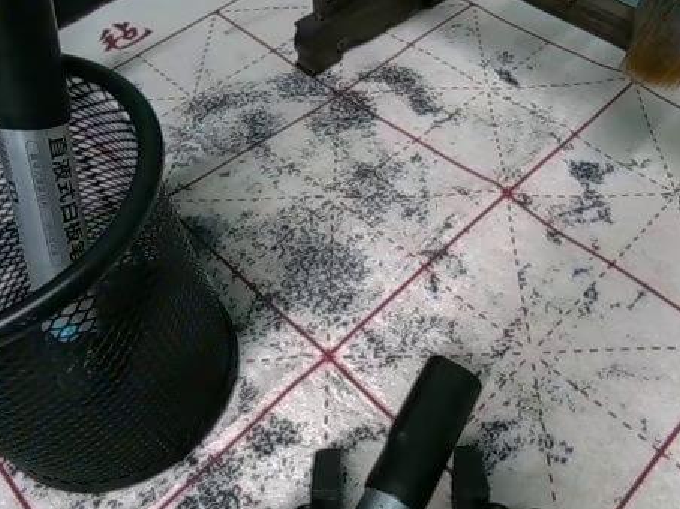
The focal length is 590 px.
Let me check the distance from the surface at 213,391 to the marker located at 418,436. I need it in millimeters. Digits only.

66

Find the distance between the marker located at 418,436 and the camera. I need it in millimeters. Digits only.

167

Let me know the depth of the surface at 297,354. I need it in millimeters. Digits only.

203

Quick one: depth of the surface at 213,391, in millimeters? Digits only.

187

